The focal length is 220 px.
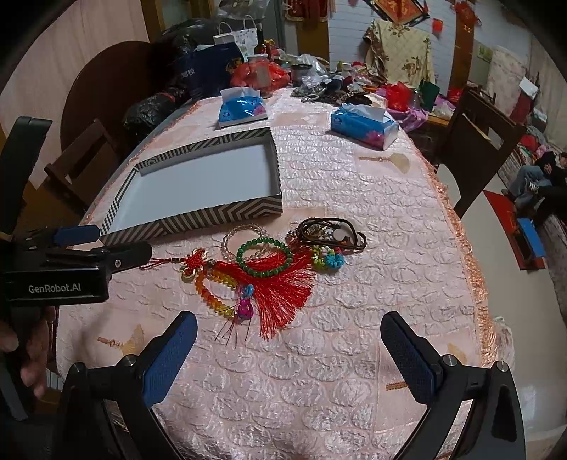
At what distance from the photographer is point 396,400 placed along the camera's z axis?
0.525 ft

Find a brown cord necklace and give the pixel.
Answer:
[333,230]

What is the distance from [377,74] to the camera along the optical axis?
1.814 metres

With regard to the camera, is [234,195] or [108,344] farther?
[234,195]

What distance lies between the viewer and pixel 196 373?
0.636 feet

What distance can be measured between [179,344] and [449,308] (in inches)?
10.90

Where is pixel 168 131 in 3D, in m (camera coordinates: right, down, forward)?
(-0.390, -0.400, 0.572)

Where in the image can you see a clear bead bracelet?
(230, 240)

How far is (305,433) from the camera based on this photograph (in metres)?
0.153

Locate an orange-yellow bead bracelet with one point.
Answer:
(212, 293)

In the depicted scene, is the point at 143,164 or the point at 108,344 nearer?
the point at 108,344

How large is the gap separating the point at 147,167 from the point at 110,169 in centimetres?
60.7

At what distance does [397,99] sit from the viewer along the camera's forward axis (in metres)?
1.267

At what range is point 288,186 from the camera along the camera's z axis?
1.117 feet

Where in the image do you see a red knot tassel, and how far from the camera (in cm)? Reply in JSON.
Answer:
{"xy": [280, 279], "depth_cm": 25.0}

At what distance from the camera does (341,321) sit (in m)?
0.217

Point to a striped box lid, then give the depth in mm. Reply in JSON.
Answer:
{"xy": [198, 216], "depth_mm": 281}

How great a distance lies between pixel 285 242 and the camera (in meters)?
0.279

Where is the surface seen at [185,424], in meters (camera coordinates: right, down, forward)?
(-0.105, 0.184, 0.159)

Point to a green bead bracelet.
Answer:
(264, 244)

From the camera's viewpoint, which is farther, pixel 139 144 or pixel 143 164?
pixel 139 144

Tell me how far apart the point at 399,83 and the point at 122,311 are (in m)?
2.019

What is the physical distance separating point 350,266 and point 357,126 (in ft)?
1.055
